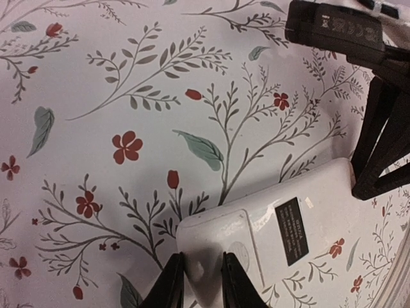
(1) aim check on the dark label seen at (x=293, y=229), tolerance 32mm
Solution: No
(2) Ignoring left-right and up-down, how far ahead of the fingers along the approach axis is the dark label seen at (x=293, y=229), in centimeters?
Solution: 1.8cm
